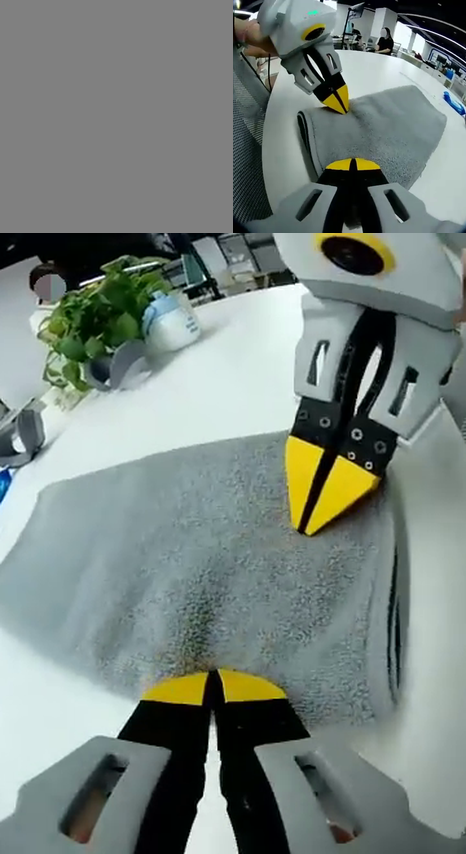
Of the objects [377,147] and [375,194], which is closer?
[375,194]

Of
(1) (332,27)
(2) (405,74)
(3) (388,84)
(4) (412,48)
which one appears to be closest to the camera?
(1) (332,27)

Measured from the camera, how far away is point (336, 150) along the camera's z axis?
0.131m

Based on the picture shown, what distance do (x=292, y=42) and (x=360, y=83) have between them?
0.241 meters

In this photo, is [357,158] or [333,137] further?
[333,137]

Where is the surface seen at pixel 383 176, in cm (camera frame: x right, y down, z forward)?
(2.8, 5.0, 7.2)

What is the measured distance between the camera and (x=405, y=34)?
3544 millimetres

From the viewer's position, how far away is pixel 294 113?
176 mm

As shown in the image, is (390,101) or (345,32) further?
(345,32)

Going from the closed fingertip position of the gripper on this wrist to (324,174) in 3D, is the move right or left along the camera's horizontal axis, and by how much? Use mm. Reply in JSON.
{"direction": "left", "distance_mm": 33}

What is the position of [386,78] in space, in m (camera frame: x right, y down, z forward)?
(0.141, -0.142, 0.354)

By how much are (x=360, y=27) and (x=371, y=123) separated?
4.785 meters

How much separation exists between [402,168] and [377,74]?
0.355m

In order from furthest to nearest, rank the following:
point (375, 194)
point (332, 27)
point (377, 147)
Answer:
point (377, 147), point (332, 27), point (375, 194)

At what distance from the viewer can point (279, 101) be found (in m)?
0.192

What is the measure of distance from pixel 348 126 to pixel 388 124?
0.071m

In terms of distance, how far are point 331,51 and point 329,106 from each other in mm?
88

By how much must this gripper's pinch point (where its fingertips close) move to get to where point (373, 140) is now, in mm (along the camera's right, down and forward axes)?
(22, -17, 16)

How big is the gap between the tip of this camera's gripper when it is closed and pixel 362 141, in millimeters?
23

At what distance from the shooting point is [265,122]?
0.148 m

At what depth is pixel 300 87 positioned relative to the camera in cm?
12.8

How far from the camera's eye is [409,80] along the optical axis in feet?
1.314

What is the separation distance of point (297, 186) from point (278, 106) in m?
0.163

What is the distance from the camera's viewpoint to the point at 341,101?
0.554 ft

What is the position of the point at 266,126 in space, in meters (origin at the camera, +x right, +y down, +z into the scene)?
(-0.151, 0.020, 0.142)

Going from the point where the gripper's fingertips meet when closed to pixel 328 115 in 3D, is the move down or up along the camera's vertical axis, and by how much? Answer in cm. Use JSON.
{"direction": "up", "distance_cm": 5.4}

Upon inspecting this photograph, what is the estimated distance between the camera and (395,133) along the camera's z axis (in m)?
0.158
